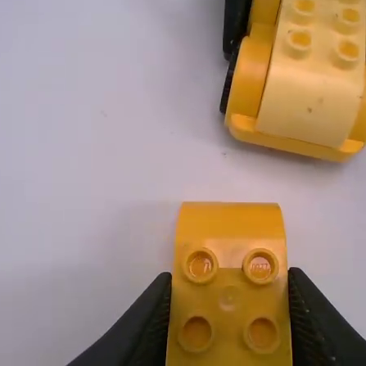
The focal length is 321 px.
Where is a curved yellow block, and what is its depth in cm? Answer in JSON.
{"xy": [229, 301], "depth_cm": 8.3}
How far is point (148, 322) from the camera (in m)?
0.064
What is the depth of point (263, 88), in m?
0.108
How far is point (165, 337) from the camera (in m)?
0.078
